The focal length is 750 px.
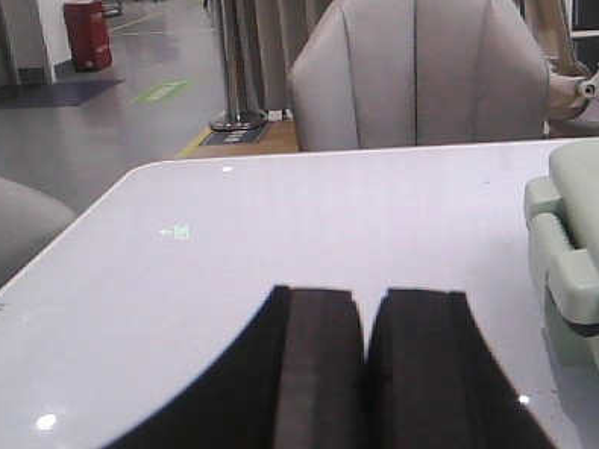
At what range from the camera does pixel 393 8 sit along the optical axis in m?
1.467

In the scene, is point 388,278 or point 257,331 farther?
point 388,278

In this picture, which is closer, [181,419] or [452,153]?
[181,419]

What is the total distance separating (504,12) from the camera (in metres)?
1.384

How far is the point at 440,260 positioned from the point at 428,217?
98 mm

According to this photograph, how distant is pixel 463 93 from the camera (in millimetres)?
1447

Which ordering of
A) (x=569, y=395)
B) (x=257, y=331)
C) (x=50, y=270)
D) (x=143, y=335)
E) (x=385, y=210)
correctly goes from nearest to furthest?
(x=257, y=331), (x=569, y=395), (x=143, y=335), (x=50, y=270), (x=385, y=210)

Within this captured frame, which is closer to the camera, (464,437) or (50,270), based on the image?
(464,437)

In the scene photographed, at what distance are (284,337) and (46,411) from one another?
1.411ft

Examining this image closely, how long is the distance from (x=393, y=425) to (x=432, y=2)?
1.463m

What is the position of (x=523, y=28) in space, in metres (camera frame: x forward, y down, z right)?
(1.364, -0.371, 0.423)

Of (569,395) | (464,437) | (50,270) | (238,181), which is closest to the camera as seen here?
(464,437)

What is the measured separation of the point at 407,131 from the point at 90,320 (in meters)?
1.022

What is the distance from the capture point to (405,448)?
7.9cm

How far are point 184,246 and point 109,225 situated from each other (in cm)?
11.4

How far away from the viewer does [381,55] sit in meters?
1.477

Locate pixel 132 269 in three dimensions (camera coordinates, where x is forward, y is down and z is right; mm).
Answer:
(679, 38, -145)

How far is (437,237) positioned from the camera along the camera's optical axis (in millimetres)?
677

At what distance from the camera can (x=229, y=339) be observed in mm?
548

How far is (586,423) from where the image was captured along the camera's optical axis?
1.357ft

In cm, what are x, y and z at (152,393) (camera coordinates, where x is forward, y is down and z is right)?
(49.6, 10.6, -9.2)

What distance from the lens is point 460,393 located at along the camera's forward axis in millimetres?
88

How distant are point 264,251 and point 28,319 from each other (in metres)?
0.199
